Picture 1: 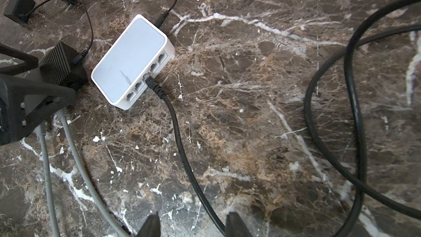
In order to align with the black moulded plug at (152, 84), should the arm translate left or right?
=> left
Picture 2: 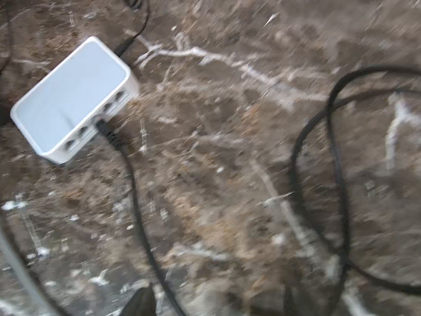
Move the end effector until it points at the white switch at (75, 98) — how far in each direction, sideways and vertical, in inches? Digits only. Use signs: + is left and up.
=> [+5.1, +0.1]
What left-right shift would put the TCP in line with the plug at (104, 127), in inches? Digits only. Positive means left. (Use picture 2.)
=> +4.0
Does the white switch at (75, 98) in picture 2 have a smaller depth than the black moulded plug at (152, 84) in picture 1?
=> no
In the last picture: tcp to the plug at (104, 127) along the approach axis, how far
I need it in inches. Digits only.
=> 6.5
